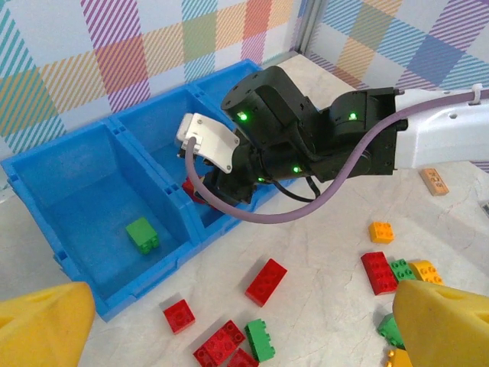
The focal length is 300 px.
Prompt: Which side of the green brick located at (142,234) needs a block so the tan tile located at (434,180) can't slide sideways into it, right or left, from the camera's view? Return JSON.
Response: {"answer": "right"}

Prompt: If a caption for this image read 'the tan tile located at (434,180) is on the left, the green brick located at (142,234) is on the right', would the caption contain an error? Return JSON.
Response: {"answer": "yes"}

